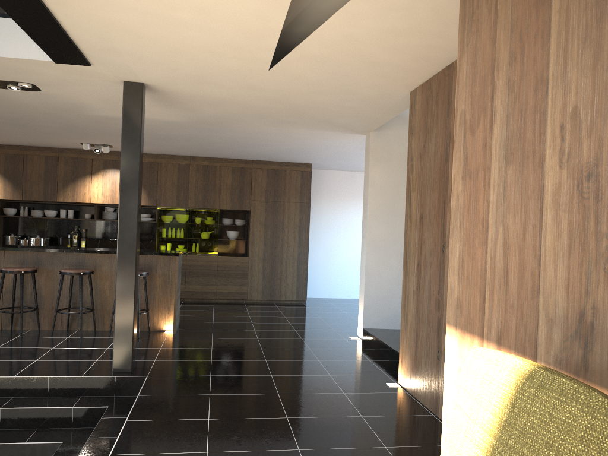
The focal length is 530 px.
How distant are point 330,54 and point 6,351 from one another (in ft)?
14.6

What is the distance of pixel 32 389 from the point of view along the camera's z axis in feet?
15.2

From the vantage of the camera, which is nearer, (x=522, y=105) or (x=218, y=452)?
(x=522, y=105)

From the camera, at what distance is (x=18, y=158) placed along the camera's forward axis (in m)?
9.26

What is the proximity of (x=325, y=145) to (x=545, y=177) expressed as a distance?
6608 millimetres

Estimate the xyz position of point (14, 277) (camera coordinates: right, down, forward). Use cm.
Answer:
(-355, 52, 646)

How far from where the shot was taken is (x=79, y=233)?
10193 millimetres

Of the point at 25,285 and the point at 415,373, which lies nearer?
the point at 415,373

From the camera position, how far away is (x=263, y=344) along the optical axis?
6308mm

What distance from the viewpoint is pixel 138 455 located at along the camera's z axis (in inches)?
123

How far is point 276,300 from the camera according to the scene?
395 inches

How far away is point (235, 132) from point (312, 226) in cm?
414

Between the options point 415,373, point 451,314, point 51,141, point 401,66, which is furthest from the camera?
point 51,141

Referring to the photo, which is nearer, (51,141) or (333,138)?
(333,138)

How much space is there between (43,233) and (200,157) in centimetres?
339

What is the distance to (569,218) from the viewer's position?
1.35 m

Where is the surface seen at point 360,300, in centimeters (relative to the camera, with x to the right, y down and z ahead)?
(75, 86, 701)

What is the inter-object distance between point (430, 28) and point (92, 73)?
298 cm

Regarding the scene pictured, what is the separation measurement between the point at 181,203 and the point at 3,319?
3843 millimetres

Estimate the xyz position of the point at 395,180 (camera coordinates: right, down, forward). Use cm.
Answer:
(118, -71, 683)

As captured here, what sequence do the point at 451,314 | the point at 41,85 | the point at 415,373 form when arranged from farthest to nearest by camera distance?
the point at 41,85, the point at 415,373, the point at 451,314

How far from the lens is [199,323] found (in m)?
7.51

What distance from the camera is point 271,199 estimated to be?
9.99 metres
